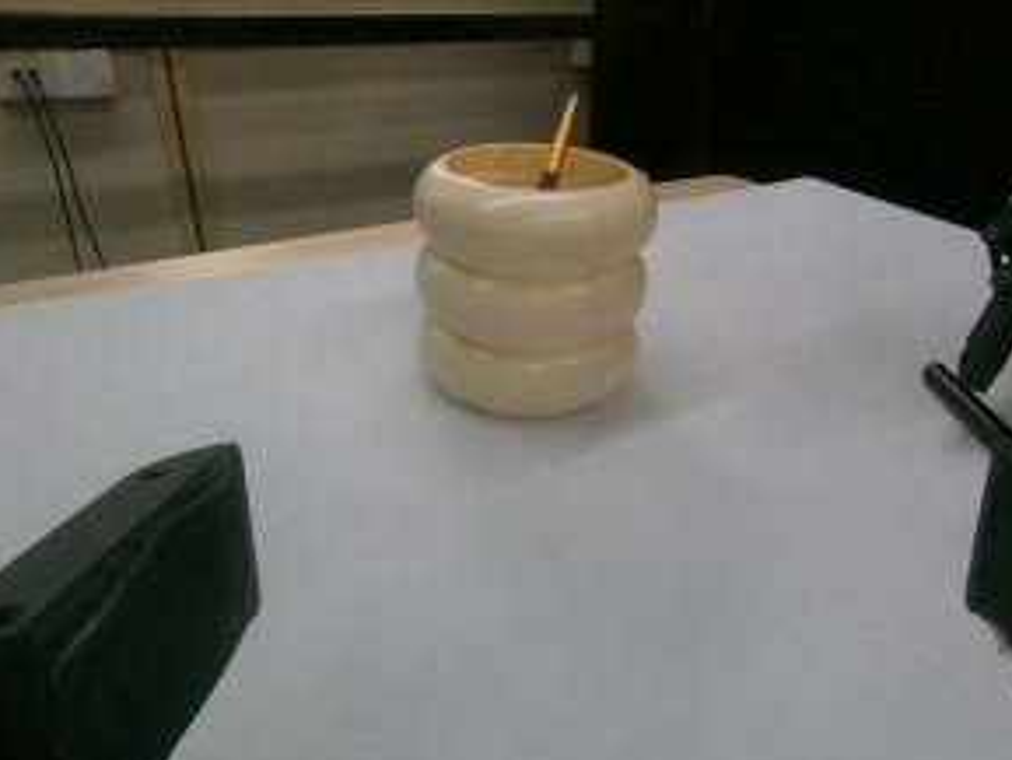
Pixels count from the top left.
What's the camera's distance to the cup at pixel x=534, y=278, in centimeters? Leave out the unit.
29.6
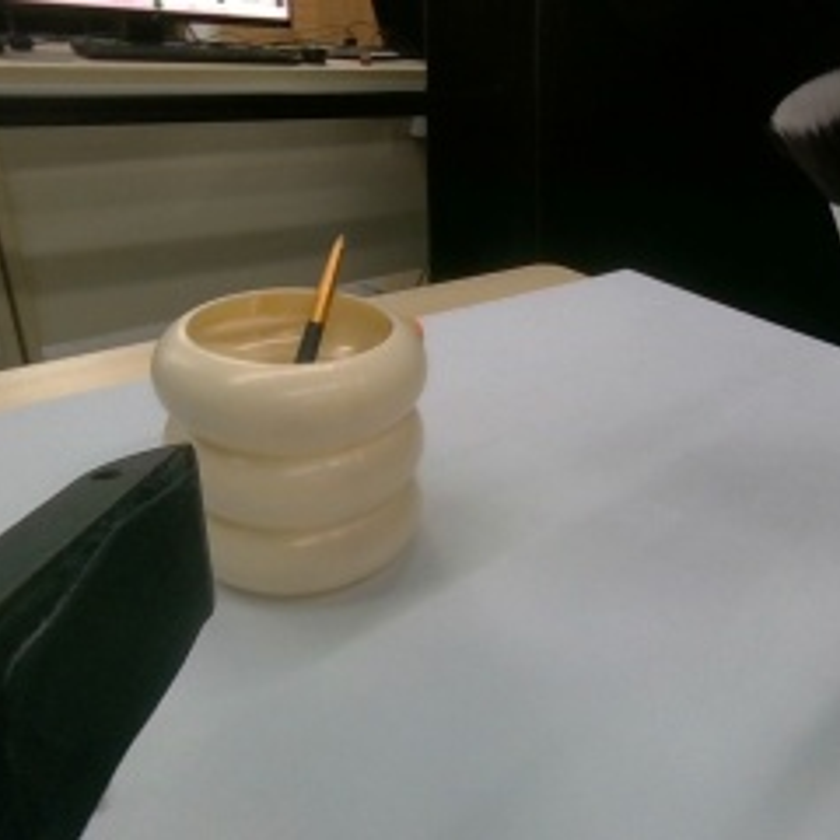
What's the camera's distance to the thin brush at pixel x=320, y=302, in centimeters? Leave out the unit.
31.8
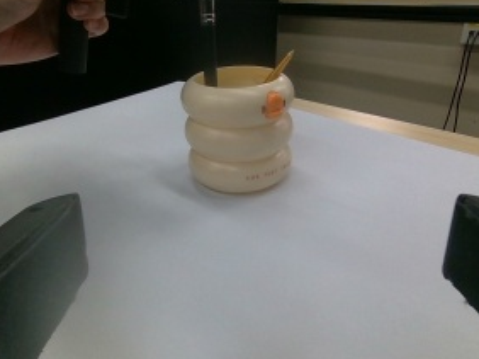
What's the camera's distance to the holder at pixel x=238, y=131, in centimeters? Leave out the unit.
31.3
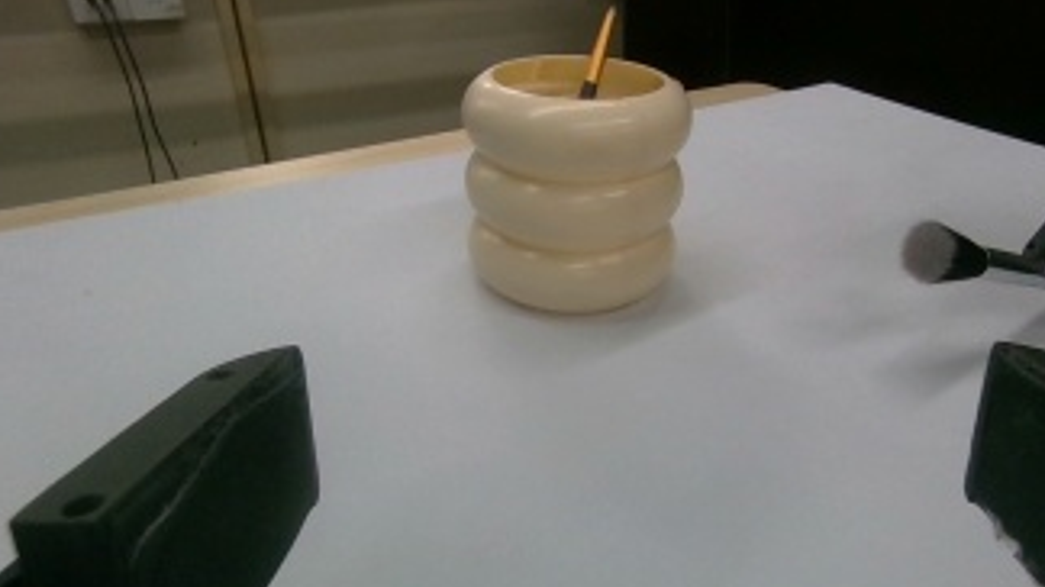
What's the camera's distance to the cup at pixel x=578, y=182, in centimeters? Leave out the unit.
29.0
